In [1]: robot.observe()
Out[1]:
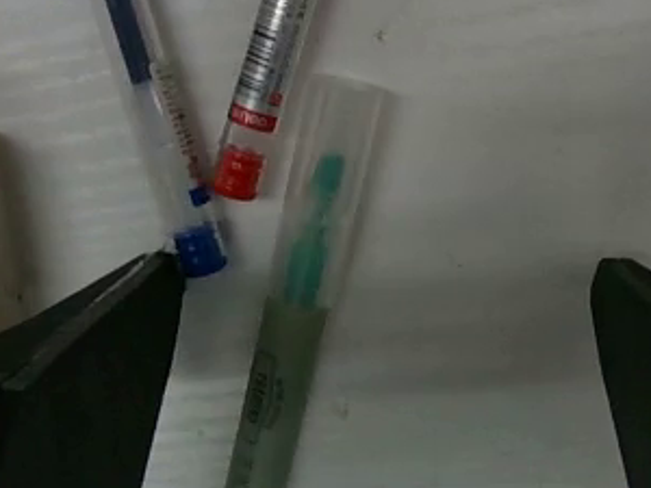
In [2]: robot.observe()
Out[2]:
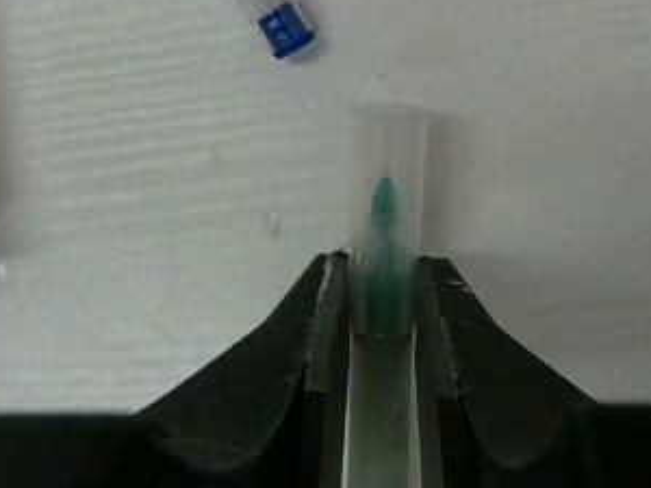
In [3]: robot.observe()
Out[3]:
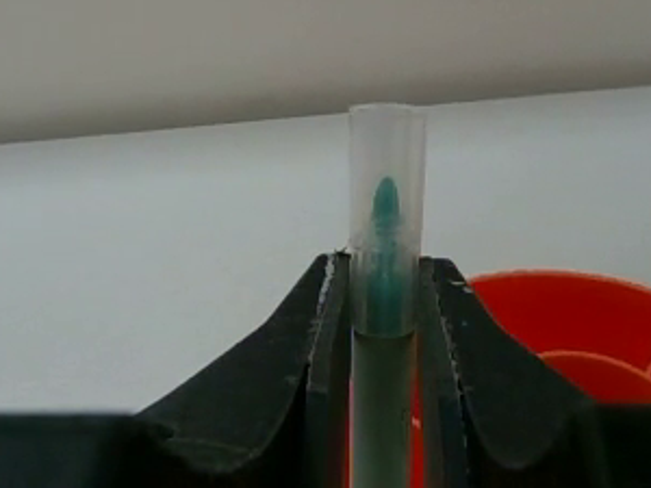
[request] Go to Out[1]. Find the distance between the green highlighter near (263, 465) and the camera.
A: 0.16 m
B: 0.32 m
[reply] A
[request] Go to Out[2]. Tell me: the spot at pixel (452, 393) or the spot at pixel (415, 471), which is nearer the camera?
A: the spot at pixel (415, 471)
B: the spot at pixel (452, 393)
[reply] B
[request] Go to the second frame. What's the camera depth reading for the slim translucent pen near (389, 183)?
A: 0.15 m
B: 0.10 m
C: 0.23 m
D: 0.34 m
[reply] A
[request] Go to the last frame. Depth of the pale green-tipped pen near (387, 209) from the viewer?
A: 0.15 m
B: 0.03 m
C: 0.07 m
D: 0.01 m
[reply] A
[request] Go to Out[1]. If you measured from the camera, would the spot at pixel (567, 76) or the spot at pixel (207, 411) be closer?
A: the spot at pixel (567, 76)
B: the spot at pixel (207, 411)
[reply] A
